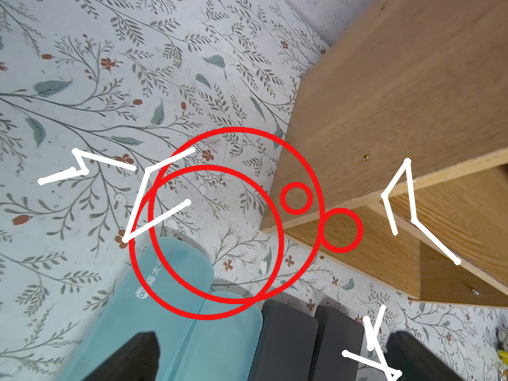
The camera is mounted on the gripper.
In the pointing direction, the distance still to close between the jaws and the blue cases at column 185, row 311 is 4.6 inches.
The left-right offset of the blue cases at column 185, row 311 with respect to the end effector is 3.6 inches left.
